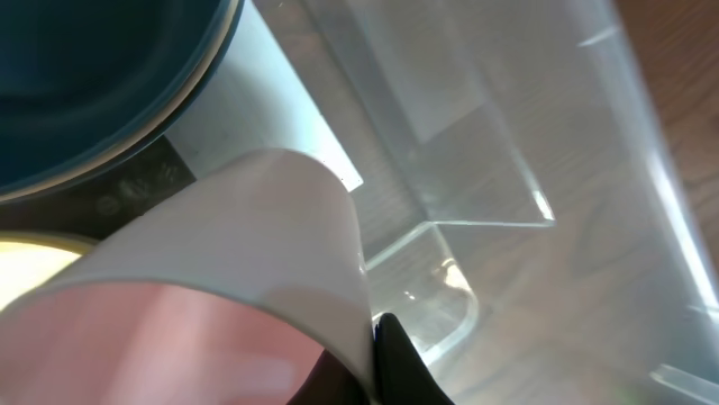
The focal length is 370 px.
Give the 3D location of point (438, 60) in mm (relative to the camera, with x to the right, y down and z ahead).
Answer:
(46, -86, 219)

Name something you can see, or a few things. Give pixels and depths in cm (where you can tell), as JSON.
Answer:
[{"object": "yellow bowl", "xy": [34, 264]}, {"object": "tilted white cup", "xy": [226, 248]}, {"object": "white label", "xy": [287, 107], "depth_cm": 19.3}]

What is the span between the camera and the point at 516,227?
24.4 cm

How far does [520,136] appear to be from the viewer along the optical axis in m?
0.24

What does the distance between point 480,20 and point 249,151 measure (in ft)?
0.53

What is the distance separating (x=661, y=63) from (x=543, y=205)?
0.15 meters

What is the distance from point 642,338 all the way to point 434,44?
11.08 inches

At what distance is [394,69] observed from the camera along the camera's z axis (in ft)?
0.69

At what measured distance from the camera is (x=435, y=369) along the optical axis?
9.19 inches

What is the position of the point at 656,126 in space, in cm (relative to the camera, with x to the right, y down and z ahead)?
(22.5, -5.9, 27.7)

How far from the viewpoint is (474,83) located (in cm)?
22.7

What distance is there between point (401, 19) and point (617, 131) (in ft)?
0.59

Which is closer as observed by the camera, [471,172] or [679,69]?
[471,172]

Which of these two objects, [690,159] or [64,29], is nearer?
[64,29]

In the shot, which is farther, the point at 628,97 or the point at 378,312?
the point at 628,97

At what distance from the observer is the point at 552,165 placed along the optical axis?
0.819 ft

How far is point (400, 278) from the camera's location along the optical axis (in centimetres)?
22.1

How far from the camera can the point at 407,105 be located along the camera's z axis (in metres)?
0.21
